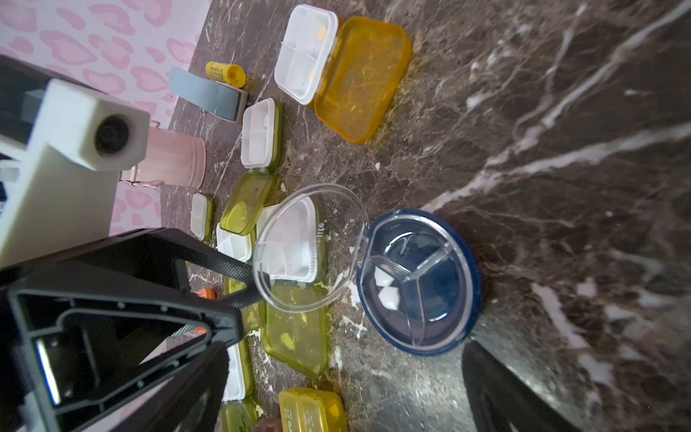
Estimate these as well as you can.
[INFO] the round pillbox seen at [418, 283] depth along approach from the gripper tips (centimeters): 4.6
[INFO] TCP lateral offset to the amber-lidded box seen at [359, 79] (centimeters; count right as positive): 1.1
[INFO] forward gap from the gripper tips along the approach axis to the amber-lidded box seen at [359, 79] (centimeters): 14.4
[INFO] the round pillbox seen at [418, 283] lateral offset from jaws (centimeters; count right as positive): 4.3
